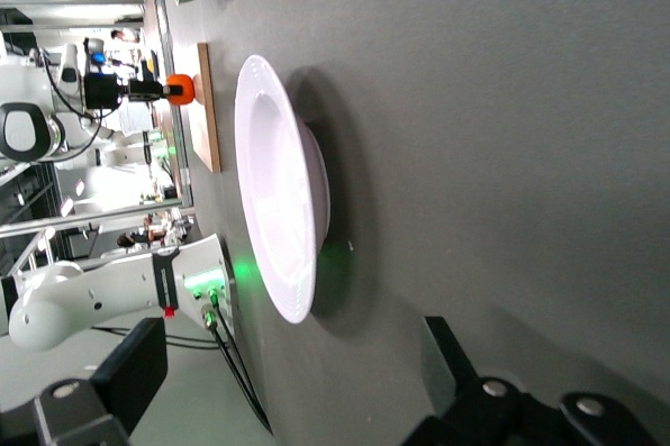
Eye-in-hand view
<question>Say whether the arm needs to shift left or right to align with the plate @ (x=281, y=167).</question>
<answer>The answer is left.</answer>
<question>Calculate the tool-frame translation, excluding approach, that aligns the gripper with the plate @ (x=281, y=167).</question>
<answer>You'd move 0.6 in left and 1.6 in up.</answer>
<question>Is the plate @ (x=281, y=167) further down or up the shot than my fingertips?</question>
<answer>In the shot, the plate @ (x=281, y=167) appears further up.</answer>
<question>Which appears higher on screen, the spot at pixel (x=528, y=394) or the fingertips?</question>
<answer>The fingertips are higher in the image.</answer>
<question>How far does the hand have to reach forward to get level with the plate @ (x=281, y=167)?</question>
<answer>Approx. 9.3 in.</answer>
